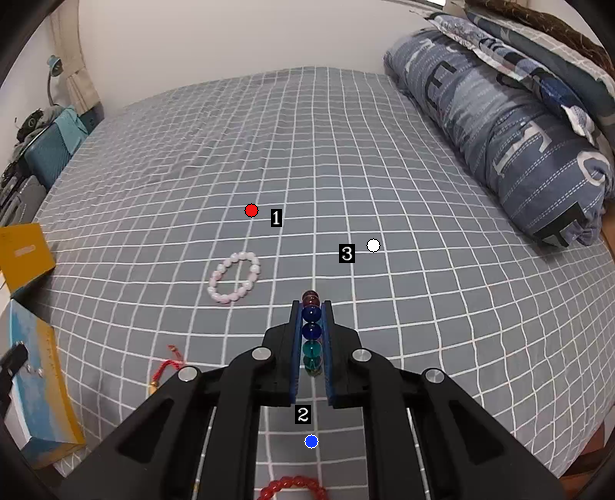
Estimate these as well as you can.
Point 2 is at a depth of 0.180 meters.
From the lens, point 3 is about 0.329 meters away.
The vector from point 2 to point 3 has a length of 0.262 meters.
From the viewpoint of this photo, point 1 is 0.377 meters away.
